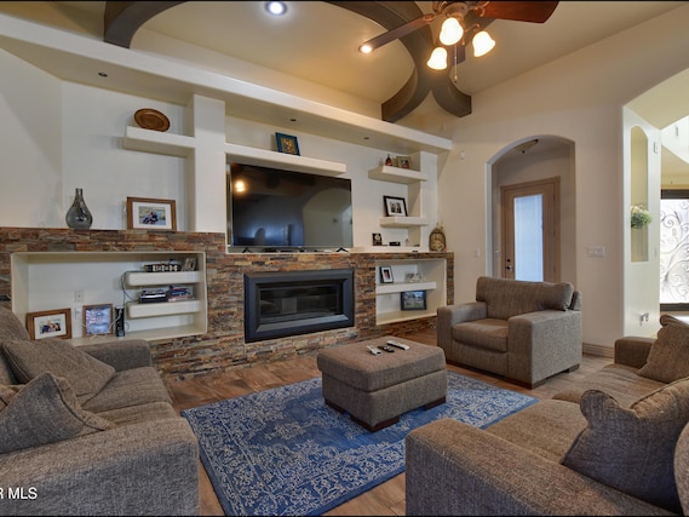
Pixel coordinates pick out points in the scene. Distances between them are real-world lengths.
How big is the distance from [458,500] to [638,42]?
118 centimetres

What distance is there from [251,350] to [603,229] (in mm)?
3399

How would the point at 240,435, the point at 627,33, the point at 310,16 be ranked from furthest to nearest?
the point at 240,435 > the point at 627,33 > the point at 310,16

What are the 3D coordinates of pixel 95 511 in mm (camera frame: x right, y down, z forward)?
(-616, 624, 795)

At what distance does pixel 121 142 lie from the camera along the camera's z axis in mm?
2821

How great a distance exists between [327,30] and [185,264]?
2.87 m

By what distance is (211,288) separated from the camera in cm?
293

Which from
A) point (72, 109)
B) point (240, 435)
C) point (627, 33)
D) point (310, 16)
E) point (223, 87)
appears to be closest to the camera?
point (310, 16)

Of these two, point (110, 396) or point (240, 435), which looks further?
point (240, 435)

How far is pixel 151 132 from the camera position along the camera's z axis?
270 centimetres

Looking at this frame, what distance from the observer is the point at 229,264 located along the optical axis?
3024mm

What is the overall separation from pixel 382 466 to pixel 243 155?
9.04 feet

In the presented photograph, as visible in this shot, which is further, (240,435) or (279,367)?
(279,367)

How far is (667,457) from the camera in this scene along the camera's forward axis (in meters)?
0.74

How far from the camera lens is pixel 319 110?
2.94 meters

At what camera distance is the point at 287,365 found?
3188 millimetres

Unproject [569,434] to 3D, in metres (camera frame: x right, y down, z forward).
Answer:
(0.83, 0.64, 1.21)

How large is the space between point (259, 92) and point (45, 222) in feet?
7.30

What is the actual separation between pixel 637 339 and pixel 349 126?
2966 millimetres

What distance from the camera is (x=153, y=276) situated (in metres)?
2.76

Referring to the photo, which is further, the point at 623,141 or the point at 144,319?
the point at 144,319

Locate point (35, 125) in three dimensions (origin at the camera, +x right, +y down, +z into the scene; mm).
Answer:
(-1223, -527, 1272)

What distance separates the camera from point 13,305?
220cm
